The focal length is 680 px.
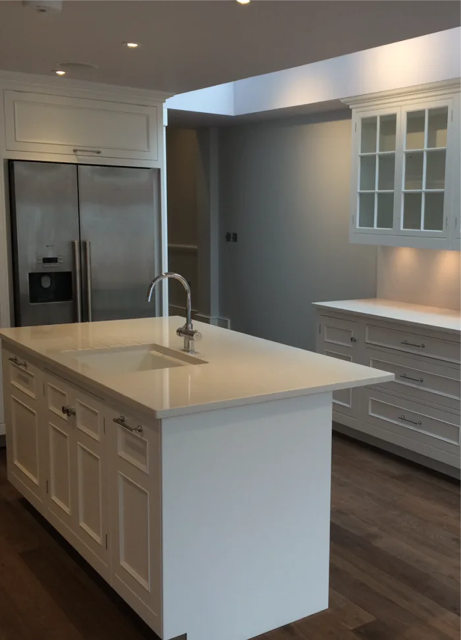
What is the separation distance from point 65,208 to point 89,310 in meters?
0.67

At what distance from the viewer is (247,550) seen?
2264 millimetres

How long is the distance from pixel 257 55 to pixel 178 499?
2.32m

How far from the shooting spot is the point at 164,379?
2.38 meters

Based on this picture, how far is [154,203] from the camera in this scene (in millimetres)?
4695

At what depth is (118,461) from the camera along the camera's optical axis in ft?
7.54

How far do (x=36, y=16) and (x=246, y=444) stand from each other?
1.95 m

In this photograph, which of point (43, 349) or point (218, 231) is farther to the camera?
point (218, 231)

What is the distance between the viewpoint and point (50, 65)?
3.76 meters

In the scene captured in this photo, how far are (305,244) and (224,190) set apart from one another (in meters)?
1.38

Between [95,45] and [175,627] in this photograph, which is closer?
[175,627]

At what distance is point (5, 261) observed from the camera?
4.15m

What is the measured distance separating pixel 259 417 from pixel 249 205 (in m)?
4.31

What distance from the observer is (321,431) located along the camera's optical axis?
2.39 meters

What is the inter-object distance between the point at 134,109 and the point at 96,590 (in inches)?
122

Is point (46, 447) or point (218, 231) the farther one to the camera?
point (218, 231)

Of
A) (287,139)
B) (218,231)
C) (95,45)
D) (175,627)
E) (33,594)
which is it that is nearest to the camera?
(175,627)

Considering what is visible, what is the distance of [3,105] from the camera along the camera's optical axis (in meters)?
4.03

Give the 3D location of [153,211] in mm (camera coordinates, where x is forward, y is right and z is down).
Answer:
(4688, -530, -750)

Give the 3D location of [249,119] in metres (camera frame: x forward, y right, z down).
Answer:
(5.87, 0.16, -1.73)

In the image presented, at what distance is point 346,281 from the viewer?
5277 millimetres

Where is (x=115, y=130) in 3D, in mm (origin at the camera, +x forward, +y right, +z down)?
(4473, -757, -1245)

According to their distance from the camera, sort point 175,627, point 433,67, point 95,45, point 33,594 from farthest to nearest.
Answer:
point 433,67, point 95,45, point 33,594, point 175,627
